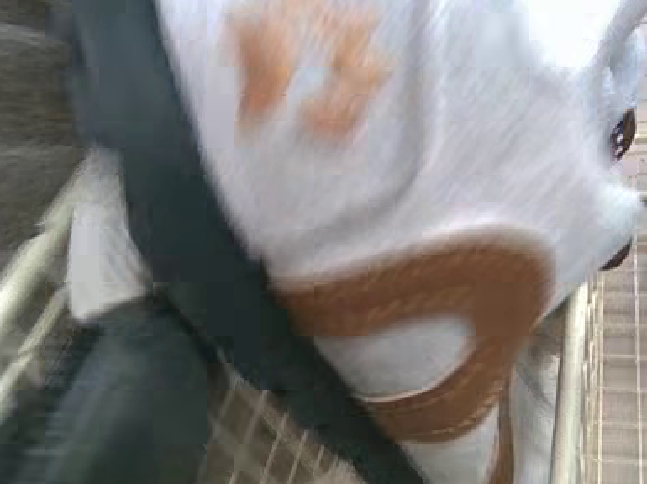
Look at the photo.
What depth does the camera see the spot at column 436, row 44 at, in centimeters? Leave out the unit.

6.9

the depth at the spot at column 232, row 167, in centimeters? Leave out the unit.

7.2

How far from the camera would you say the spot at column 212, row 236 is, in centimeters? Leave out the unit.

7.7

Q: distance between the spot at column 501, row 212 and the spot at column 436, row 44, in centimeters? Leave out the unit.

2.0

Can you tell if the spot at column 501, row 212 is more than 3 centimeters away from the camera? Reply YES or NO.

YES

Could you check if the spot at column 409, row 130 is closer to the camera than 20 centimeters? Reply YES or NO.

YES

